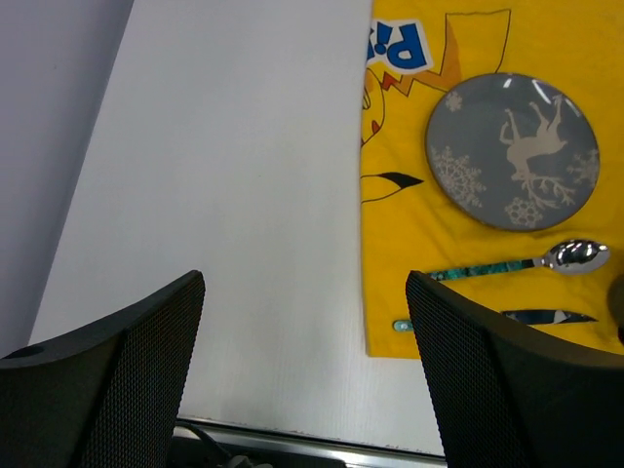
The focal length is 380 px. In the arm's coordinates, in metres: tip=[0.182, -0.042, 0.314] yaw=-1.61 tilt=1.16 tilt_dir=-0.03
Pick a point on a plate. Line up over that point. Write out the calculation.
Plate: pixel (512, 146)
Spot straight below the gripper: (308, 324)
Error right in the image ~ 0.258 m
Error up in the image ~ 0.218 m
Image right, in the arm's axes = (cos(yaw), sin(yaw)) = (cos(-1.61), sin(-1.61)) = (-0.039, -0.999)
Image up, in the arm's axes = (-sin(yaw), cos(yaw)) = (0.999, -0.039)
Move = error right * image right + error up * image up = 0.258 * (-0.039, -0.999) + 0.218 * (0.999, -0.039) = (0.208, -0.266) m
New position = tip + move = (0.182, -0.042) + (0.208, -0.266) = (0.390, -0.308) m
Length of the move = sqrt(0.208**2 + (-0.266)**2) = 0.338 m
Already lined up (within 0.02 m)? 0.338 >= 0.02, so no
